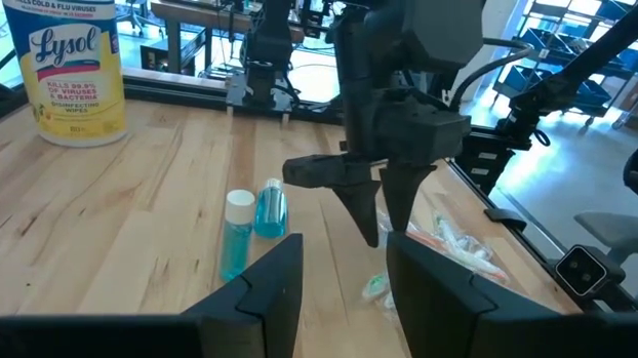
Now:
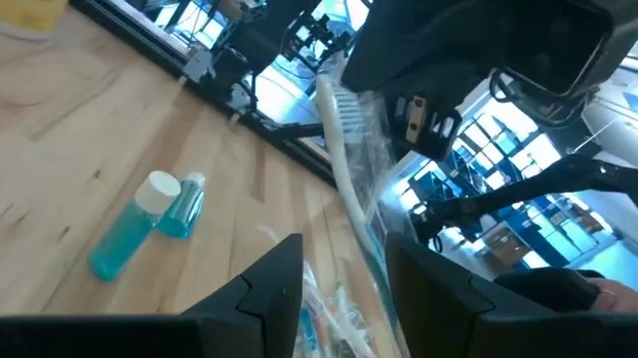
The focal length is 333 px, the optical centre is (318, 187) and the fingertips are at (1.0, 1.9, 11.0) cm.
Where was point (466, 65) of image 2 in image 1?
out of view
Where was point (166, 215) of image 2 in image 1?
[260, 222]
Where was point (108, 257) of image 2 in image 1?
[230, 269]
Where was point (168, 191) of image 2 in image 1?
[245, 201]
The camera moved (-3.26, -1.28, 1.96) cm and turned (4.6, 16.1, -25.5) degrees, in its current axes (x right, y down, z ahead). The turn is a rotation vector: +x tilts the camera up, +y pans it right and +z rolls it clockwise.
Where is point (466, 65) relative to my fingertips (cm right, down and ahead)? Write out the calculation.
Same point in image 1: out of view, so can't triangulate
Depth ≈ 17.9 cm
Right of the camera = (x - centre x) * depth / focal length = (466 - 318) * 17.9 / 333 = 8.0 cm
Down from the camera = (y - centre y) * depth / focal length = (65 - 187) * 17.9 / 333 = -6.6 cm
Offset = (right, down, depth) - fingertips = (8.0, -6.6, 17.9) - (1.0, 1.9, 11.0) = (7.0, -8.5, 6.9) cm
Between the fingers? no
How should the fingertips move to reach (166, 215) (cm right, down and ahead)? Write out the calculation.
Same point in image 1: (260, 222)
Lens distortion: small
Corrected for the turn = (260, 222) rotated by (-4.6, -16.1, 25.5) degrees = (141, 200)
Disparity in x = 141 - 166 = -25 px
Pixels from centre = 141 - 318 = -177 px
Depth = (focal length * move right - pixels from centre * move ahead) / disparity = (333 * (-3.26) - (-177) * 1.96) / (-25) = (-1085.58 - (-346.92)) / (-25) = -738.66 / (-25) = 29.5 cm
Right of the camera = (x - centre x) * depth / focal length = (166 - 318) * 29.5 / 333 = -13.5 cm
Down from the camera = (y - centre y) * depth / focal length = (215 - 187) * 29.5 / 333 = 2.5 cm
Offset = (right, down, depth) - fingertips = (-13.5, 2.5, 29.5) - (1.0, 1.9, 11.0) = (-14.5, 0.6, 18.5) cm
Between the fingers? no
